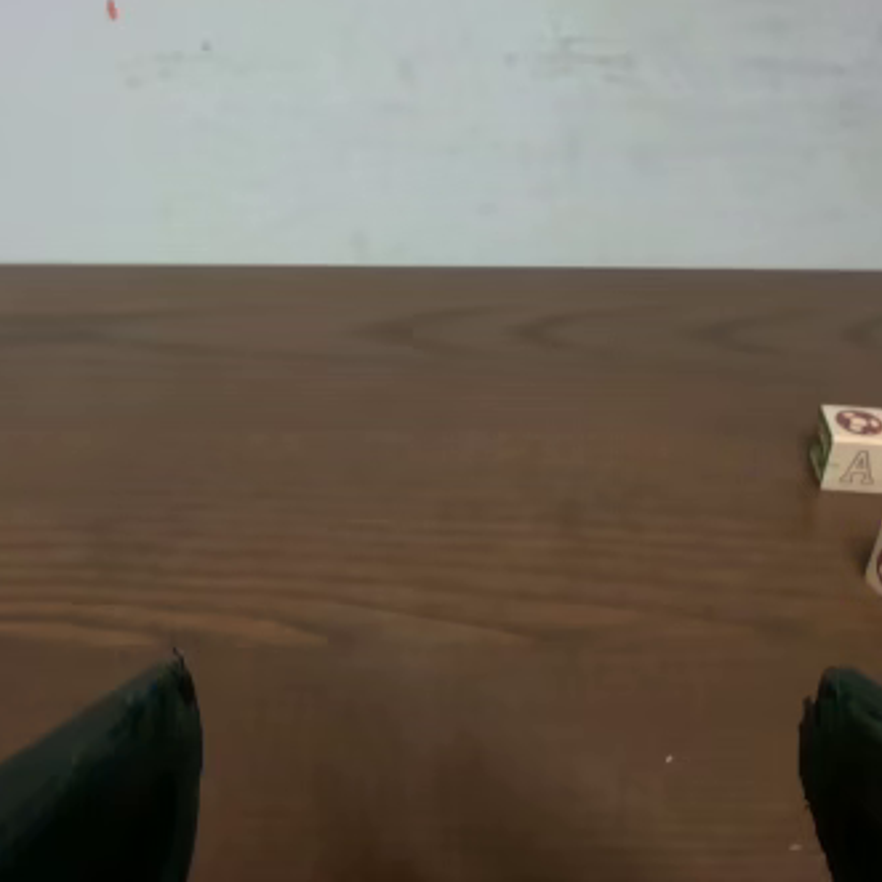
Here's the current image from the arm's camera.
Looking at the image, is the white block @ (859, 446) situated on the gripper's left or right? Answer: For the white block @ (859, 446), it's right.
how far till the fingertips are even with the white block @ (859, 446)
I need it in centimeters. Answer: Approx. 27.3 cm.
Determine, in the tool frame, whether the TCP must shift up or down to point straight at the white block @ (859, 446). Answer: Shift down.
